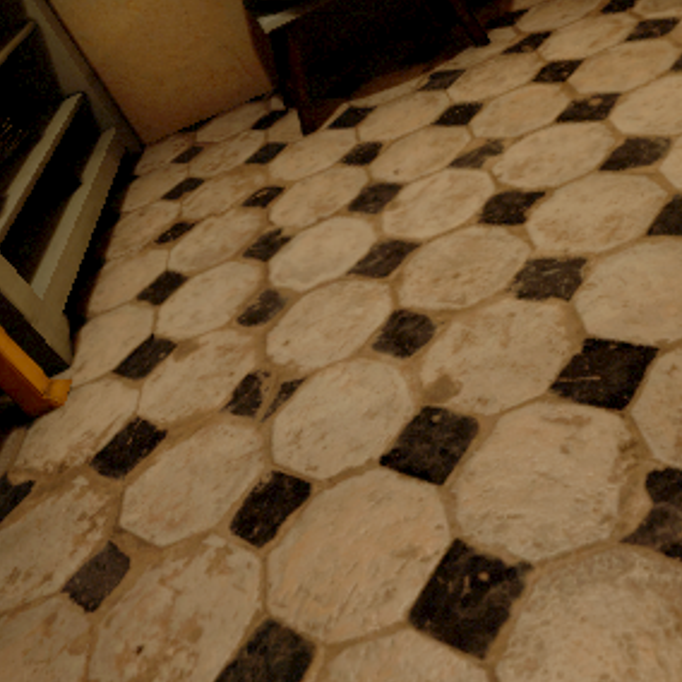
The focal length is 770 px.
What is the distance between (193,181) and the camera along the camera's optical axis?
2.43 m

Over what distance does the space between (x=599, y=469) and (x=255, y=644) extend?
51cm

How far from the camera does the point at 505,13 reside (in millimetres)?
2443

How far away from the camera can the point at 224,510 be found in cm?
126

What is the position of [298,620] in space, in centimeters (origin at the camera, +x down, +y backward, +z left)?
(37, -104, 5)

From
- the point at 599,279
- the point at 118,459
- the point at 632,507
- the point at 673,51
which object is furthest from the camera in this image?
the point at 673,51

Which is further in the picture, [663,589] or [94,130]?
[94,130]

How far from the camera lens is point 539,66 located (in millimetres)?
2027

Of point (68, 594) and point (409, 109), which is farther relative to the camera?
point (409, 109)

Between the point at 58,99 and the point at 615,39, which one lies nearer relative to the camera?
the point at 615,39

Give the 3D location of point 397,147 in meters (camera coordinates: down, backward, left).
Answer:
(-0.51, -2.01, -0.16)

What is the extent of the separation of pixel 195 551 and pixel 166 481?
0.63 ft

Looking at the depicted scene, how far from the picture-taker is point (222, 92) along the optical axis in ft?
9.20

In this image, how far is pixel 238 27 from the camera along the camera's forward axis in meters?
2.68

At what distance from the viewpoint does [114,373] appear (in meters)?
1.74

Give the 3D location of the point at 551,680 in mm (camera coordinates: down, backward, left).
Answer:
(371, -822, -233)

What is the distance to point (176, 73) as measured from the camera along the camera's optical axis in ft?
9.05

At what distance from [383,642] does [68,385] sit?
42.2 inches

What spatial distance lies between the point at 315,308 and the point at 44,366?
66 centimetres

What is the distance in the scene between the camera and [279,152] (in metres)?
2.32

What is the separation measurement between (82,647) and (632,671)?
0.78m

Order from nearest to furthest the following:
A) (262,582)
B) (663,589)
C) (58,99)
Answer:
(663,589) < (262,582) < (58,99)

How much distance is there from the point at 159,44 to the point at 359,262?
4.87 feet
